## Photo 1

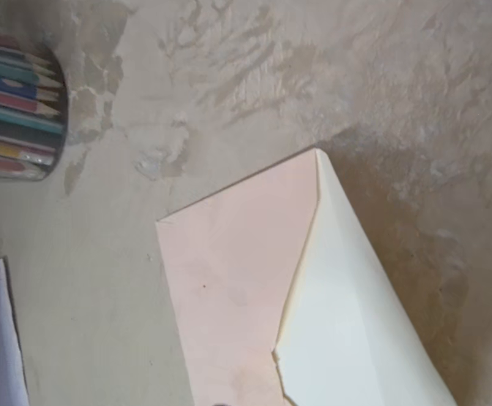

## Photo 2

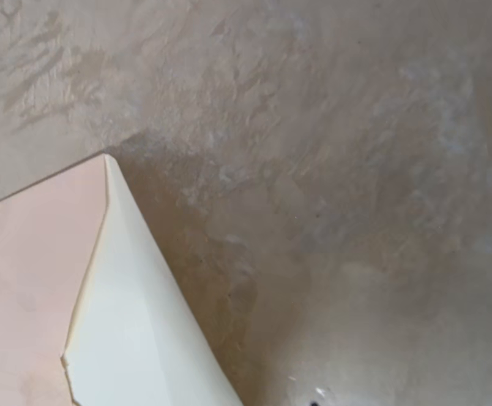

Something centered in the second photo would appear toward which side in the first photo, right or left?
Right
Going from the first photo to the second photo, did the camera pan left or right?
Right
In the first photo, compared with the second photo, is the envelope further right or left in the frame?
Right
